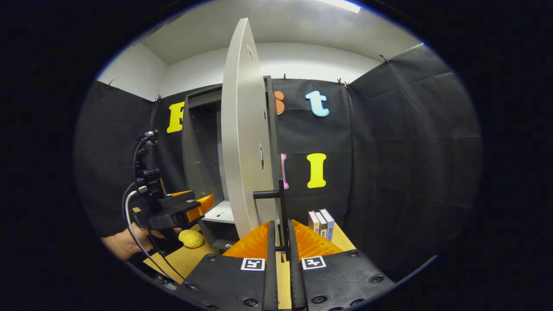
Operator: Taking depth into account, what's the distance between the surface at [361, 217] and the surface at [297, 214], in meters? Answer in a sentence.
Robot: The 3D distance between the surface at [361, 217] and the surface at [297, 214] comes to 0.503 metres.
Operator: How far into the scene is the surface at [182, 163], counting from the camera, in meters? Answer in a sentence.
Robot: The z-distance from the camera to the surface at [182, 163] is 0.815 metres.
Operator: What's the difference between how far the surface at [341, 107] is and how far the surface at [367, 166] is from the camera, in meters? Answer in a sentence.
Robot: The surface at [341, 107] sits deeper in the scene than the surface at [367, 166], by 0.140 metres.
